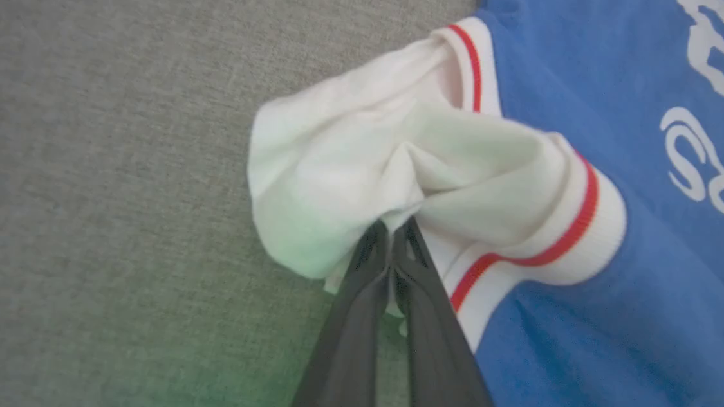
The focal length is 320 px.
point (255,7) range from camera ... 0.102 metres
Distance (the white sleeve located at (330,171), point (120,119)) ... 0.061 metres
distance from camera to the white sleeve located at (330,171) ... 0.091 metres
point (307,217) depth value ... 0.087 metres
estimated depth of point (130,282) ... 0.085 metres
range to point (439,121) ... 0.096 metres
measured distance point (439,121) to point (130,282) ... 0.099 metres
point (184,9) z distance from camera ... 0.099 metres
